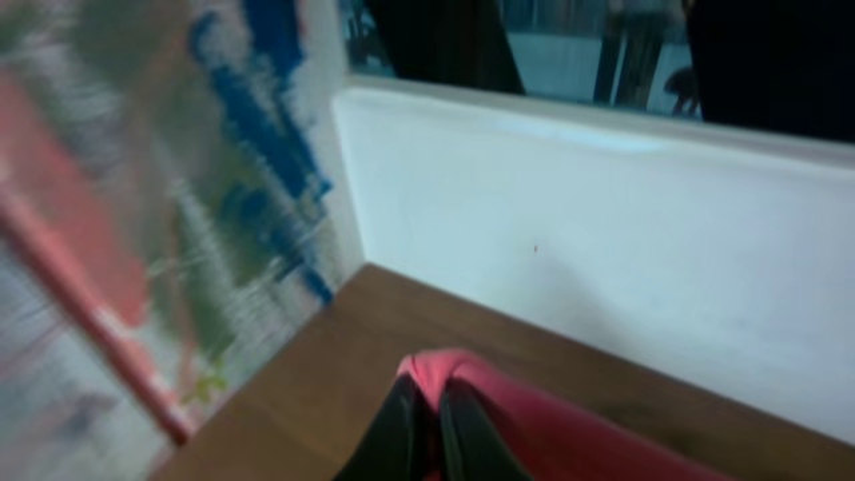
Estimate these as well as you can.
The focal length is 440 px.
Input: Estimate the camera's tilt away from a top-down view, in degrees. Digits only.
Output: 52
